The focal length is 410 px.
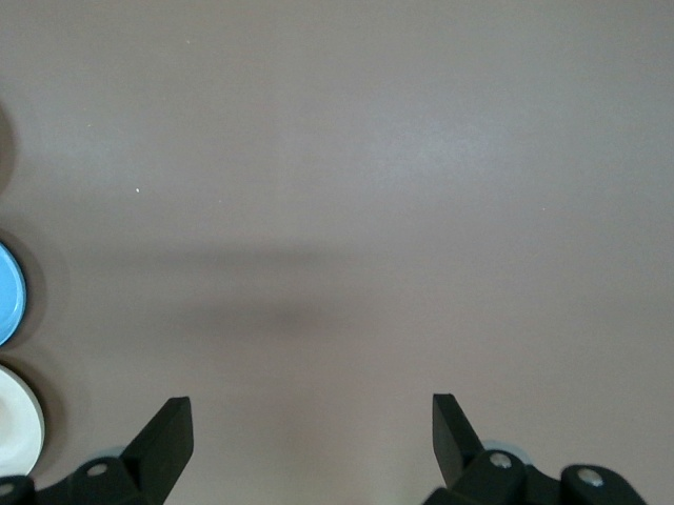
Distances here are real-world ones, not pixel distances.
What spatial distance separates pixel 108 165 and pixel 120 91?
0.103m

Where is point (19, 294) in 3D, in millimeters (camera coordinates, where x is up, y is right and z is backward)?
(-58, -464, -585)

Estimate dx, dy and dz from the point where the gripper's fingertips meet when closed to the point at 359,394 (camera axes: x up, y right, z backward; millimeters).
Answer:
(-148, 40, -439)

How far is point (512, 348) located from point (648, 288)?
0.201 m

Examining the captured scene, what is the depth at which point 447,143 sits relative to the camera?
1.772 ft

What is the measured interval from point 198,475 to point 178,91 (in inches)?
22.72

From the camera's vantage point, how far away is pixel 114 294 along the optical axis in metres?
0.597

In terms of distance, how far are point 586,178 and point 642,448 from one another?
1.347 feet

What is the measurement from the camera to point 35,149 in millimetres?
569

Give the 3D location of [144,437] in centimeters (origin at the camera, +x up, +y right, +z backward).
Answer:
(-5.4, -5.8, -11.9)

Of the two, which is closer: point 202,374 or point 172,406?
point 172,406

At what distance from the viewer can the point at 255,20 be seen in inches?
20.74

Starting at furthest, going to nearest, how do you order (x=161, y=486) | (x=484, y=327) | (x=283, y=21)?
1. (x=484, y=327)
2. (x=283, y=21)
3. (x=161, y=486)

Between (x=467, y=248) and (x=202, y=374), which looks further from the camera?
(x=202, y=374)

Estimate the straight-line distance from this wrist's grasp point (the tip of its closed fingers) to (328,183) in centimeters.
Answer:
42.2

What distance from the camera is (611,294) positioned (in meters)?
0.561

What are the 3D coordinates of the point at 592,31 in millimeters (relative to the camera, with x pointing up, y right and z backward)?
(282, 319, -509)

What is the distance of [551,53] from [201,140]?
472 millimetres

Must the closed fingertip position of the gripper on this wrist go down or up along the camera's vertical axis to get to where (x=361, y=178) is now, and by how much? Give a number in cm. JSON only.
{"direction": "up", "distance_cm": 16.3}

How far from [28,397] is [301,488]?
0.432 meters

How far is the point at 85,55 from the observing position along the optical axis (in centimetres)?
54.4

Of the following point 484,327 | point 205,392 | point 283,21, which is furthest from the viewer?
point 205,392

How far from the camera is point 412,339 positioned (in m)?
0.586

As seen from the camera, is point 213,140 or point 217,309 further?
point 217,309

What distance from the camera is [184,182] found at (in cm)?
56.6

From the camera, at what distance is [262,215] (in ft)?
1.862

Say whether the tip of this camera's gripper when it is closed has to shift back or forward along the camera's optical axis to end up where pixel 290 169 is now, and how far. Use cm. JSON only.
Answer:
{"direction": "forward", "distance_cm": 39.2}
